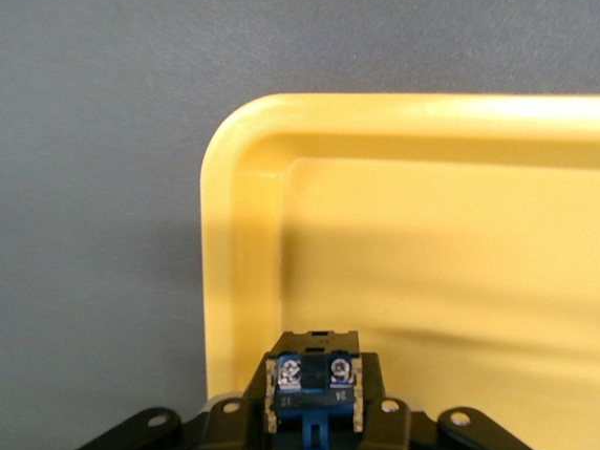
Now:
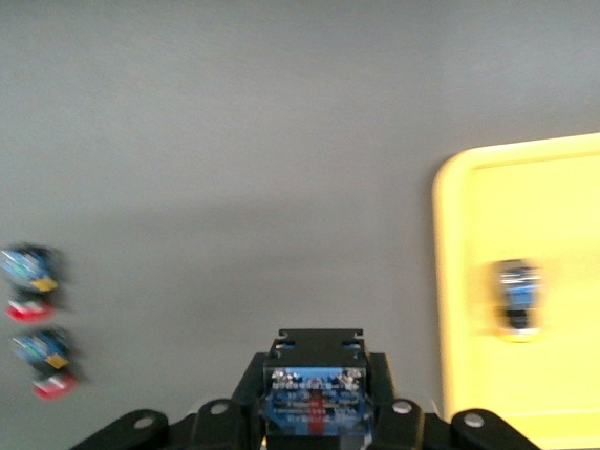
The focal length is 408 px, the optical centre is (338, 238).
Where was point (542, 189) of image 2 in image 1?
[445, 224]
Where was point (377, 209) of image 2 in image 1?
[147, 206]
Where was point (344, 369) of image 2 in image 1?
moved
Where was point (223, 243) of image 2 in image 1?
out of view
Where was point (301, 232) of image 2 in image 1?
[39, 224]
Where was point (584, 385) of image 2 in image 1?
out of view
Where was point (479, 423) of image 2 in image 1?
on the gripper
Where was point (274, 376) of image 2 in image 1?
moved
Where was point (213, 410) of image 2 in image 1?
on the gripper
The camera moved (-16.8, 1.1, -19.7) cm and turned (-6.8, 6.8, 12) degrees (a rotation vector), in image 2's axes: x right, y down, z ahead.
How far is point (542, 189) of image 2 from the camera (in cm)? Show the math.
In image 1: (445, 224)
Lens distortion: small
Corrected for the turn = (445, 224) rotated by (6.8, -6.8, -12) degrees = (386, 159)
Shift in x = 386 - 542 = -156 px
Pixels from centre = 386 - 338 = 48 px
Depth = (focal length * move right - pixels from centre * move ahead) / shift = (408 * (-16.8) - 48 * (-19.7)) / (-156) = (-6854.4 - (-945.6)) / (-156) = -5908.8 / (-156) = 37.9 cm
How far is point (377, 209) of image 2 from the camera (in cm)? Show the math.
In image 1: (147, 206)
Lens distortion: small
Corrected for the turn = (147, 206) rotated by (6.8, -6.8, -12) degrees = (74, 202)
Shift in x = 74 - 377 = -303 px
Pixels from centre = 74 - 338 = -264 px
Depth = (focal length * move right - pixels from centre * move ahead) / shift = (408 * (-16.8) - (-264) * (-19.7)) / (-303) = (-6854.4 - 5200.8) / (-303) = -12055.2 / (-303) = 39.8 cm
